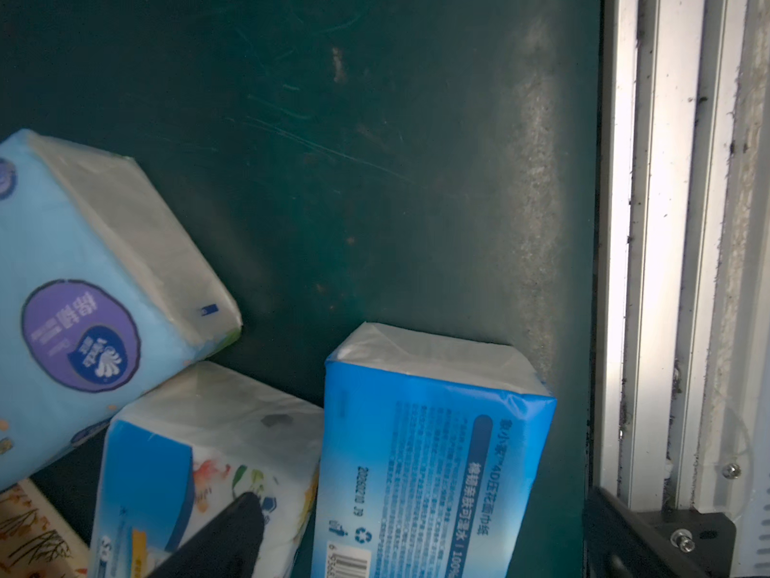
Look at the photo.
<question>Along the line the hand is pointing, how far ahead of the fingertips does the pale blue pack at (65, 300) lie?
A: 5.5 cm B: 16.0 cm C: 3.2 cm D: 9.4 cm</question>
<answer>A</answer>
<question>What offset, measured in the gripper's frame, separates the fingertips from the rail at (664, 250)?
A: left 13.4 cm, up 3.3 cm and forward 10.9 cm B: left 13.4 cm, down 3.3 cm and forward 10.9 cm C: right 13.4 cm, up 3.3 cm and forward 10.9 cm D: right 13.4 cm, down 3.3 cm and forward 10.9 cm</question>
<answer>C</answer>
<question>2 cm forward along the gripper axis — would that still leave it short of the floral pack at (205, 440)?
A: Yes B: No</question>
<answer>A</answer>
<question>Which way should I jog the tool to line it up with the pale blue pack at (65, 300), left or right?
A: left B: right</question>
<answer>A</answer>
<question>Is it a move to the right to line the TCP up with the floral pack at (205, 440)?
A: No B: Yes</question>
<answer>A</answer>
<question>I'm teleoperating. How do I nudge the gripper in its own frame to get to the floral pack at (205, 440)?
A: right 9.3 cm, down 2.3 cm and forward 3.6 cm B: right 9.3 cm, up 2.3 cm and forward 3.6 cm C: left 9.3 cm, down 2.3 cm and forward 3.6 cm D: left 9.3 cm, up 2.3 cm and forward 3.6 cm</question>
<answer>C</answer>
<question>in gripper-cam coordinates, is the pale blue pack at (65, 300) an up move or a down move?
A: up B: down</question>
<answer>A</answer>
